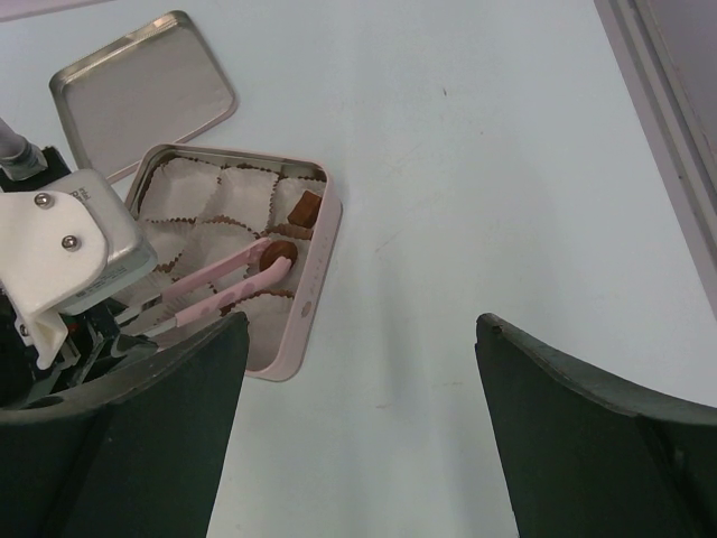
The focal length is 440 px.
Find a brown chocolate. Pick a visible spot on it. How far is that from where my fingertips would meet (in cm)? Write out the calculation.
Where the fingertips would meet: pixel (359, 321), depth ≈ 14.9 cm
Brown chocolate: pixel (305, 213), depth ≈ 38.4 cm
Forward = object depth - fingertip depth = 38.4 - 14.9 = 23.5 cm
Right of the fingertips ≈ -5.0 cm
Down from the fingertips ≈ -6.8 cm
Straight-line distance = √(forward² + right² + down²) = √(23.5² + (-5.0)² + (-6.8)²) = 25.0 cm
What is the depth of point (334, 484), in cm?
33.3
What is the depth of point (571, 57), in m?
0.429
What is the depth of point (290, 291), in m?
0.365
